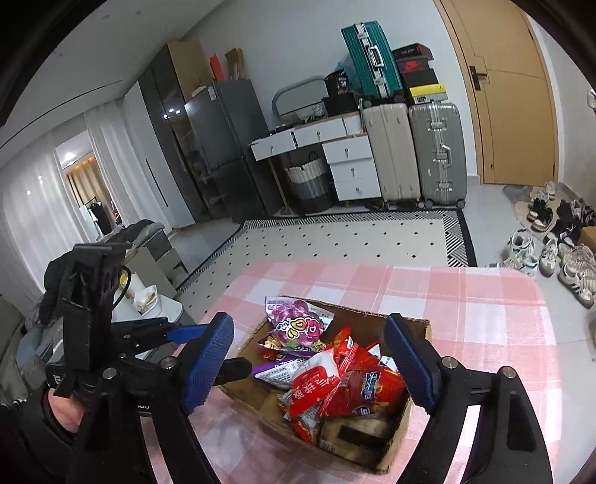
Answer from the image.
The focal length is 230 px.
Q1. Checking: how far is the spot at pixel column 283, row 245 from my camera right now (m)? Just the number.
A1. 1.672

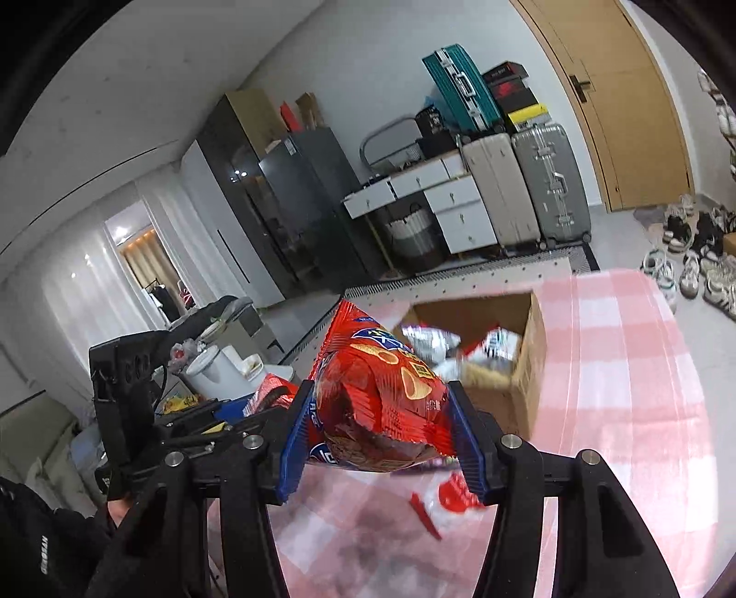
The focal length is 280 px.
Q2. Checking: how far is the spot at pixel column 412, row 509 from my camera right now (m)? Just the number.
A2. 0.258

